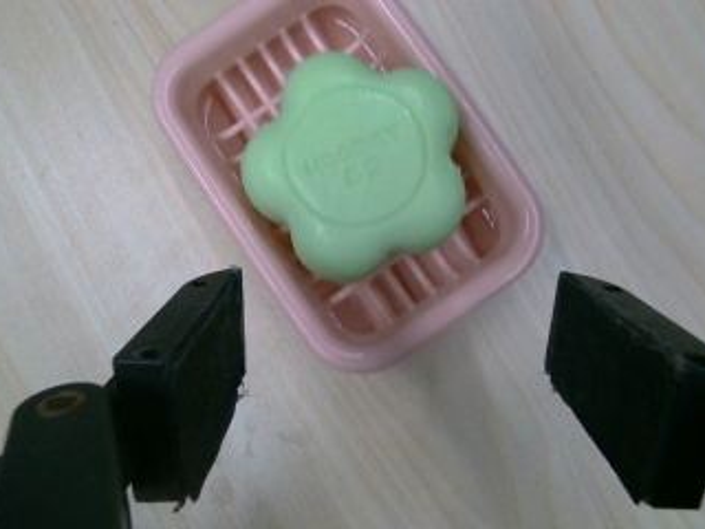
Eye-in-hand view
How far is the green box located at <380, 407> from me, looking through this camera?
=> No green box in this image.
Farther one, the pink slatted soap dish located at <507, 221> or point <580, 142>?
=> Point <580, 142>.
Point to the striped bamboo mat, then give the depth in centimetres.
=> No striped bamboo mat in this image.
